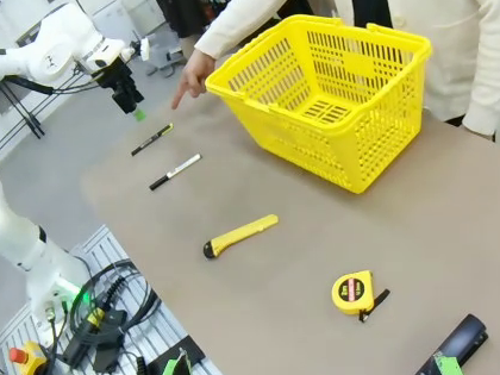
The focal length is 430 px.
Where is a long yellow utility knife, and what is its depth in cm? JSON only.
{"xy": [242, 235], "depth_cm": 75.1}
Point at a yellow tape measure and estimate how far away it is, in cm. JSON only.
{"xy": [354, 293], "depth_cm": 61.0}
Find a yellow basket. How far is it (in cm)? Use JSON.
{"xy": [330, 97], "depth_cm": 90.6}
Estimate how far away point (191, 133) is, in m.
1.010
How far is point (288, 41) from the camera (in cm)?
83.0
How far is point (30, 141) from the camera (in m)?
3.583
